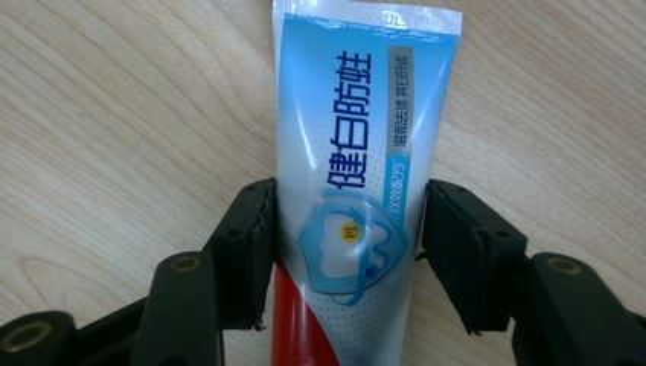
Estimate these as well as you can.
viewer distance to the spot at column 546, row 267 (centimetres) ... 6.3
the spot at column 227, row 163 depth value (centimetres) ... 11.5
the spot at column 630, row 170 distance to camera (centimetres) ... 10.8
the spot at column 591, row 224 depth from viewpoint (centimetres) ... 11.0
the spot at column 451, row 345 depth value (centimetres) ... 11.7
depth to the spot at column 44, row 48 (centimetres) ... 11.5
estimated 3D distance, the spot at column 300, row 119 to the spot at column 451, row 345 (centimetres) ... 9.6
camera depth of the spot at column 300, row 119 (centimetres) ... 8.0
